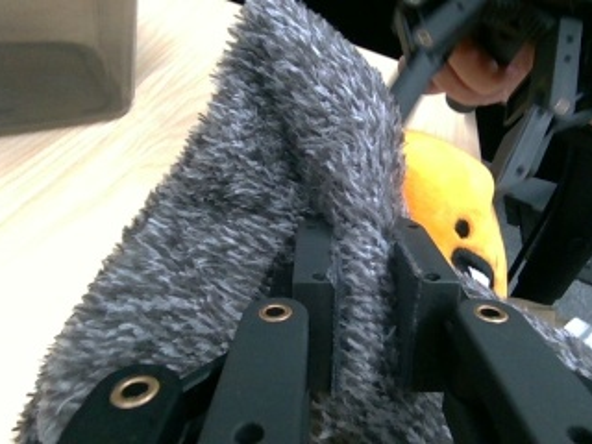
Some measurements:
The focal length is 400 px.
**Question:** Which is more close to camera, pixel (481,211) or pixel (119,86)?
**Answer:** pixel (481,211)

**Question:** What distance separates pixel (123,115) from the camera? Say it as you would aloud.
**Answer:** three hundred five millimetres

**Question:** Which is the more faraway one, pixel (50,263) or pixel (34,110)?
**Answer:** pixel (34,110)

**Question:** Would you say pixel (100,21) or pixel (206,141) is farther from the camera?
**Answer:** pixel (100,21)

